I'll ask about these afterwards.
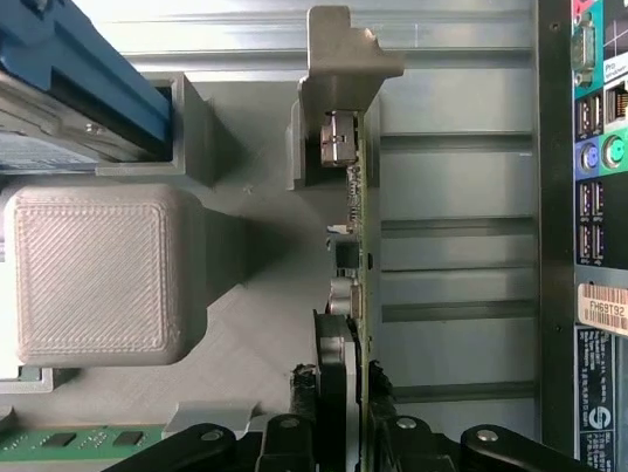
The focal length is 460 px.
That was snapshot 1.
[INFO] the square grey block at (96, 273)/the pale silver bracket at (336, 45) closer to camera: the square grey block
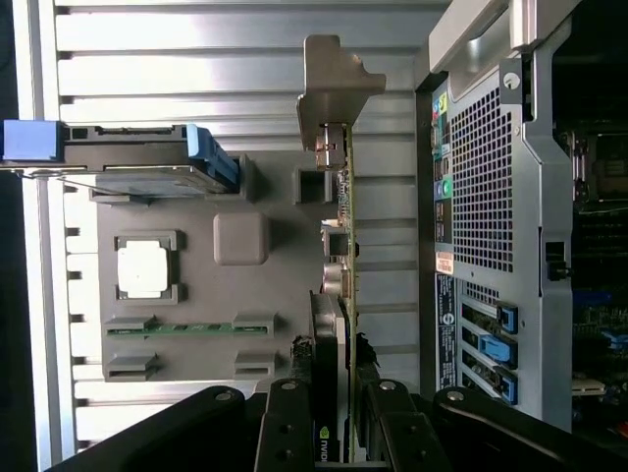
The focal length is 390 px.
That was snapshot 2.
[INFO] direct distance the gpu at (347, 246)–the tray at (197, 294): 23.8 cm
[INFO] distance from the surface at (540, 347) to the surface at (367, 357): 11.2 cm
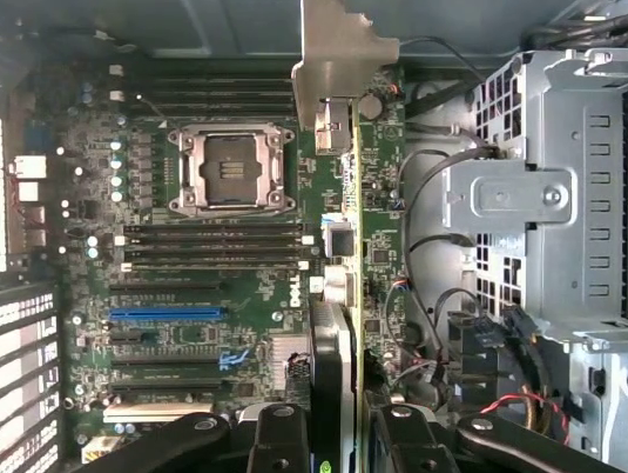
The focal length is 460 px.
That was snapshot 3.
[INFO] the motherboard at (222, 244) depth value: 37.6 cm
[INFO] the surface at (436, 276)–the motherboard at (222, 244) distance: 18.3 cm
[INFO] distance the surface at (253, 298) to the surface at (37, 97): 22.8 cm
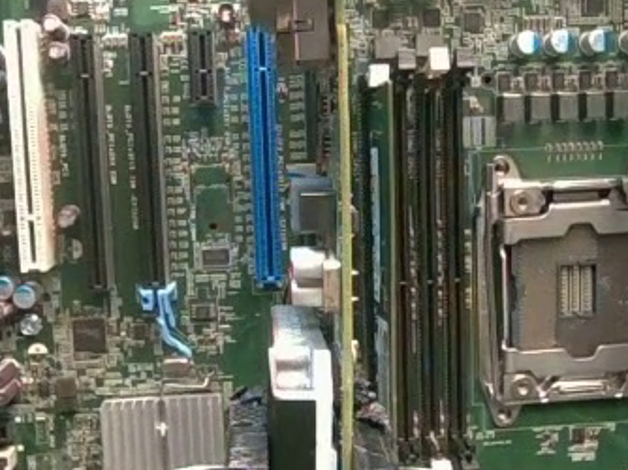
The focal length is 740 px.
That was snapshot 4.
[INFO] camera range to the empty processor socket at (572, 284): 28.3 cm
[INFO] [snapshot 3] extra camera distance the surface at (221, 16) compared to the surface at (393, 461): 22.0 cm
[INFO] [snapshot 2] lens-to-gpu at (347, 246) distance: 14.5 cm
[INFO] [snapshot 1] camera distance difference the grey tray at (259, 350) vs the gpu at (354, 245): 6.5 cm
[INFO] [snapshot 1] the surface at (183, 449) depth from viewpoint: 9.3 cm
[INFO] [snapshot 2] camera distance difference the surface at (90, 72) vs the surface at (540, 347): 15.4 cm
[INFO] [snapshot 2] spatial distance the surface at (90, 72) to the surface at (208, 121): 11.6 cm
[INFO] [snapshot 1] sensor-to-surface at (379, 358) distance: 21.6 cm
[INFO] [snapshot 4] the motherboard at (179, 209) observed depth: 26.5 cm
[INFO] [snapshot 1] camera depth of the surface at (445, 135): 21.7 cm
